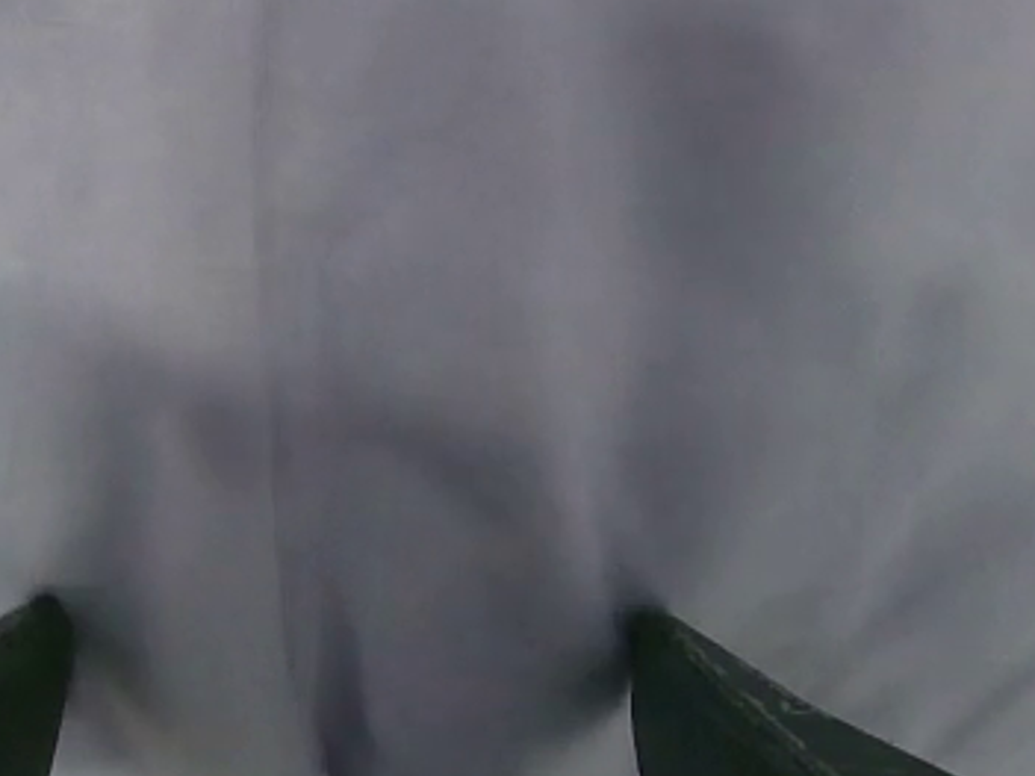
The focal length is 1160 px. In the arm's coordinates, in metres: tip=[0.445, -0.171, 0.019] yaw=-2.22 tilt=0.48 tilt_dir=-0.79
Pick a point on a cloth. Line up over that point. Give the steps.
Cloth: at (367, 237)
Spot straight below the gripper: (345, 634)
Error right in the image ~ 0.003 m
Error up in the image ~ 0.051 m
Image right, in the arm's axes = (cos(yaw), sin(yaw)) = (cos(-2.22), sin(-2.22)) = (-0.605, -0.797)
Image up, in the arm's axes = (-sin(yaw), cos(yaw)) = (0.797, -0.605)
Move = error right * image right + error up * image up = 0.003 * (-0.605, -0.797) + 0.051 * (0.797, -0.605) = (0.039, -0.033) m
Target = tip + move = (0.445, -0.171) + (0.039, -0.033) = (0.484, -0.204) m
Length of the move = sqrt(0.039**2 + (-0.033)**2) = 0.051 m
Lined up to begin with (within 0.02 m)? 0.051 >= 0.02, so no
